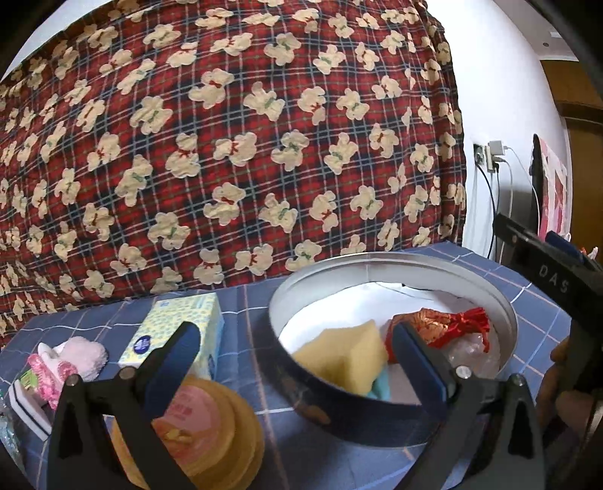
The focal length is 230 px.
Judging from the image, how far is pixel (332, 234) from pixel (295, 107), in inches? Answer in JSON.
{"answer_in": 10.3}
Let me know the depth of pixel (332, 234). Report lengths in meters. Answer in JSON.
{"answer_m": 0.465}
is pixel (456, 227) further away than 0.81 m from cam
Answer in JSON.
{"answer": false}
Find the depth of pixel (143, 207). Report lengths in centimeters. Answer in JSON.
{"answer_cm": 32.6}
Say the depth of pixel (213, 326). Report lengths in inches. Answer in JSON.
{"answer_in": 9.8}
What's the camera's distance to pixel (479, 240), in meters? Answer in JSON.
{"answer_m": 0.618}
